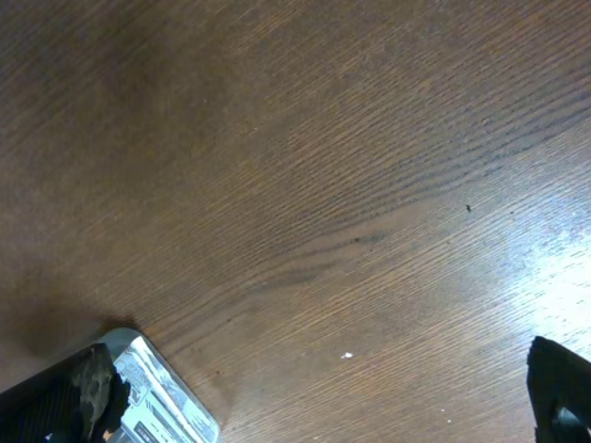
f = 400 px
(1) depth from camera for the point at [506, 25]
(Unit: cm) Use a full sentence.
Solution: Seen from the camera, the point at [506, 25] lies at a depth of 21.0 cm.
(2) In terms of distance from the camera, by what margin does the point at [217, 323] exceed the point at [265, 57], in cm? Use a full sentence.
Solution: Along the depth axis, the point at [217, 323] lies beyond the point at [265, 57] by 4.7 cm.
(3) Range to the point at [506, 166], in cm? Use a full sentence.
Solution: The depth of the point at [506, 166] is 22.9 cm.
